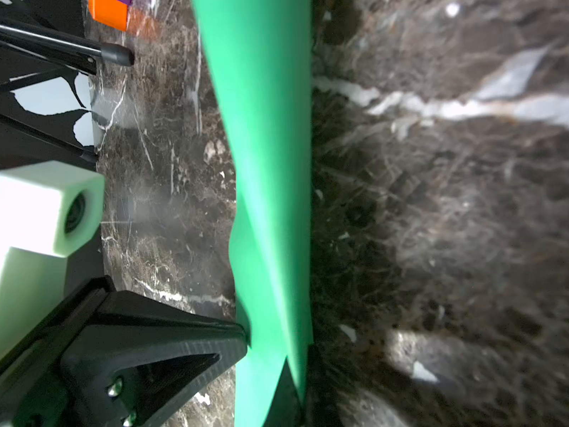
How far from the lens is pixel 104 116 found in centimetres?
40.8

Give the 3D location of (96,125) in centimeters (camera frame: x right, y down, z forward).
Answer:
(-34.1, -15.0, 46.4)

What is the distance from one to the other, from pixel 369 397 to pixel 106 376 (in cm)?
11.5

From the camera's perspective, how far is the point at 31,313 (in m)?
0.116

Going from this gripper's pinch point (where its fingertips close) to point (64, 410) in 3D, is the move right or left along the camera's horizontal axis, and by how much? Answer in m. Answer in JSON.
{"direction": "left", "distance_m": 0.100}

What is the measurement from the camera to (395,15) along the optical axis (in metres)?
0.076

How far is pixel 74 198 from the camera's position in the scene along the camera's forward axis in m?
0.100

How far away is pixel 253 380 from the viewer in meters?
0.143

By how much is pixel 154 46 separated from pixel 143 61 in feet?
0.114

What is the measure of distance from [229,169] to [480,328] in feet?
0.452

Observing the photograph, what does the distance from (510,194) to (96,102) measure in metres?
0.577

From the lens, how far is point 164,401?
129mm

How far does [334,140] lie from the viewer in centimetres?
9.5

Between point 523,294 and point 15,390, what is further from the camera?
point 15,390

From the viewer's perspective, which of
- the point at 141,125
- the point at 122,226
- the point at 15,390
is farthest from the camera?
the point at 122,226

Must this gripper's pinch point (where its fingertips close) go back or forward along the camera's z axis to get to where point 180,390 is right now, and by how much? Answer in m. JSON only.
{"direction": "forward", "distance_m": 0.037}

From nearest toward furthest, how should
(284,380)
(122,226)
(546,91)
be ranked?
(546,91) < (284,380) < (122,226)

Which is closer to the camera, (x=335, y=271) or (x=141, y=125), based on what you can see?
(x=335, y=271)

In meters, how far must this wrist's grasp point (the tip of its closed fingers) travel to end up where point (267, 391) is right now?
0.057

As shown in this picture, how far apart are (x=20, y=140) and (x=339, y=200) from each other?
0.641 m

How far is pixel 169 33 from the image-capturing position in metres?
0.204

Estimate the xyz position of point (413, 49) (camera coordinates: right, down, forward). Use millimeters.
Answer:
(40, -47, 72)

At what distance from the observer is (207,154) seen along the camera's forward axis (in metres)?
0.171

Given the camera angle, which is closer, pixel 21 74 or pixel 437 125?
pixel 437 125

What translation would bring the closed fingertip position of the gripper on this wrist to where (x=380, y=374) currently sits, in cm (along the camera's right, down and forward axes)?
(2.9, 0.4, -0.7)

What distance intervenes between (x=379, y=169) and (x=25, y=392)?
149 millimetres

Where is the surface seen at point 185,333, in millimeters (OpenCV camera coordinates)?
(-51, 59, 128)
